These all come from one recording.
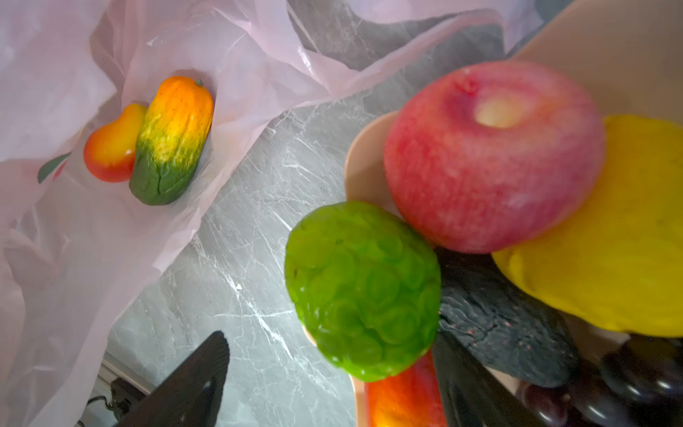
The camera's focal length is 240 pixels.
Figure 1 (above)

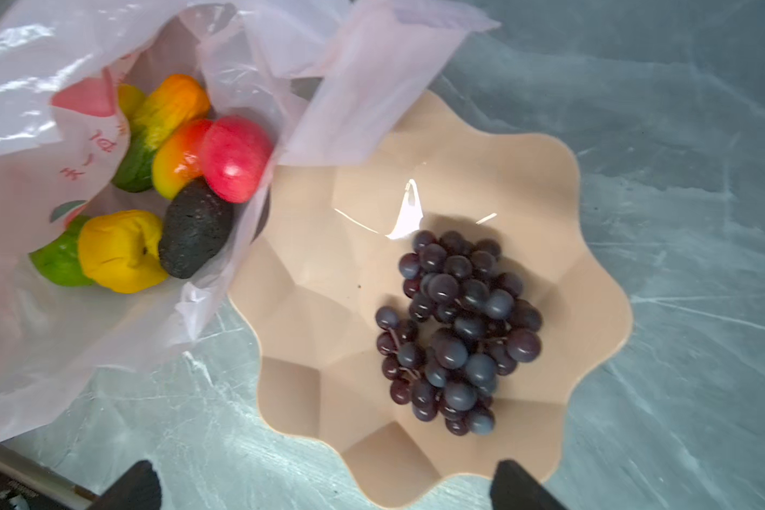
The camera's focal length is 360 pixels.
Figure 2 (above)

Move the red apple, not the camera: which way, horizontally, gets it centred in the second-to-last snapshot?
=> Left
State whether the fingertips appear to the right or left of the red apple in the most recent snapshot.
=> Right
